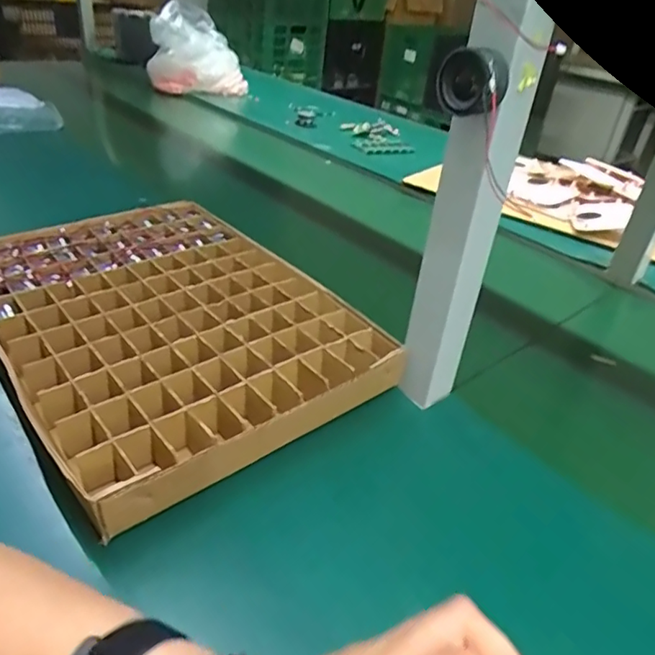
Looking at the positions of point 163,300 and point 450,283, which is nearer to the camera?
point 450,283

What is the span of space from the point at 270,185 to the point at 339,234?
0.46m

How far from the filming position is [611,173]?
0.95 metres

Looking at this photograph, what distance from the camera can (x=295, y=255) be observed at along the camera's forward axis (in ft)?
6.71

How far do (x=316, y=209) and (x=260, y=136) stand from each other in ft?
1.67

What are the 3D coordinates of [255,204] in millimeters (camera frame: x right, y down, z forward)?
(-223, -382, 1715)

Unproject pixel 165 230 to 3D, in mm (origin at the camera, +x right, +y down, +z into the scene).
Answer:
(-192, -115, 652)

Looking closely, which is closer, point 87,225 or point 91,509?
point 91,509

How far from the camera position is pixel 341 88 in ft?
8.78

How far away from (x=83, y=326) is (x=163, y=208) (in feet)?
0.78

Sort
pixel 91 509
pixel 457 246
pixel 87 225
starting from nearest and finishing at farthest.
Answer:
1. pixel 91 509
2. pixel 457 246
3. pixel 87 225

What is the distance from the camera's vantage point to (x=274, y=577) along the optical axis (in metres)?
0.42

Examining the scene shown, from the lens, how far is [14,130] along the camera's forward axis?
3.234 ft

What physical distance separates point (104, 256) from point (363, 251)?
167.0cm

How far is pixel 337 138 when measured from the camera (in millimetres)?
1156

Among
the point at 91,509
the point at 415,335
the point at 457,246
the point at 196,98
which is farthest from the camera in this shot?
the point at 196,98

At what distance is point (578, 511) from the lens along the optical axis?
457mm

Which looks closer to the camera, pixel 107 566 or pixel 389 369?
pixel 107 566

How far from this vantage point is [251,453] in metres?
0.42

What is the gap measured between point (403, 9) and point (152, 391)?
2569mm

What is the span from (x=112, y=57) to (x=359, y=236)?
3.368 feet

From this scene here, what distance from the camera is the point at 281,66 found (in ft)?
7.79

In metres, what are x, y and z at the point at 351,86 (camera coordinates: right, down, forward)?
(0.118, -1.179, 2.689)
